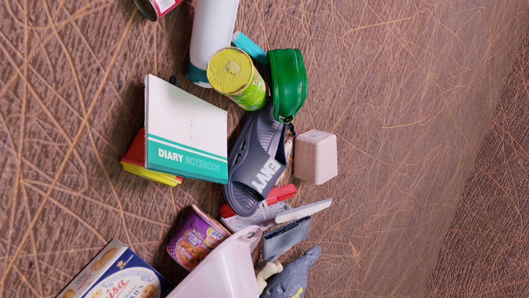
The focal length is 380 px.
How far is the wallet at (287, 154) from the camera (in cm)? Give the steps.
Edge pixels: (288, 139), (277, 184)
Real size parallel to the image plane ≈ 10.6 cm
Size in the image = sqrt((288 - 277)^2 + (184 - 139)^2) = 46 px
Depth = focal length * real size / size in the image = 380 * 10.6 / 46 = 87.6 cm
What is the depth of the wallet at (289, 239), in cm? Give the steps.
Edge pixels: (262, 248), (310, 223)
Real size parallel to the image plane ≈ 12.1 cm
Size in the image = sqrt((310 - 262)^2 + (248 - 223)^2) = 54 px
Depth = focal length * real size / size in the image = 380 * 12.1 / 54 = 85.1 cm
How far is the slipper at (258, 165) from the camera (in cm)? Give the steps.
Edge pixels: (272, 105), (225, 199)
Real size parallel to the image plane ≈ 21.4 cm
Size in the image = sqrt((272 - 225)^2 + (199 - 105)^2) = 105 px
Depth = focal length * real size / size in the image = 380 * 21.4 / 105 = 77.4 cm
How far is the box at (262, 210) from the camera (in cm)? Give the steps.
Edge pixels: (219, 215), (296, 190)
Real size parallel to the image plane ≈ 18.6 cm
Size in the image = sqrt((296 - 219)^2 + (215 - 190)^2) = 81 px
Depth = focal length * real size / size in the image = 380 * 18.6 / 81 = 87.3 cm
